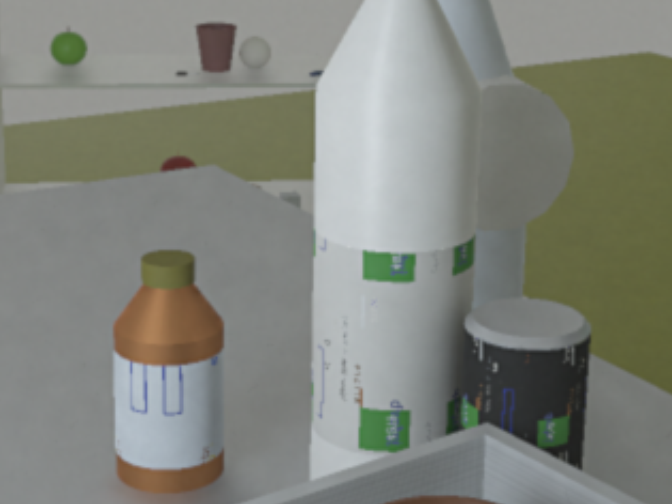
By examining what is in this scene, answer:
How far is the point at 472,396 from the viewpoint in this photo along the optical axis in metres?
0.808

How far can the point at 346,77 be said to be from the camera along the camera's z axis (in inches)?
31.22

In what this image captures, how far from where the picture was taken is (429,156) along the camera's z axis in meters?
0.791

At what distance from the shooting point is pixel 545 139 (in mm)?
976

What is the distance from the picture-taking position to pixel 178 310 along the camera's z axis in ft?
2.827

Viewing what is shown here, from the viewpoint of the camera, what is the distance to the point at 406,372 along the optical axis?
82.6 centimetres

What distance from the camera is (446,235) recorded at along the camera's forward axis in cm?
81.0

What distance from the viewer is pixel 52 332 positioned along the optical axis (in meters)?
1.113

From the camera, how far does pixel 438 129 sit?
78.8cm
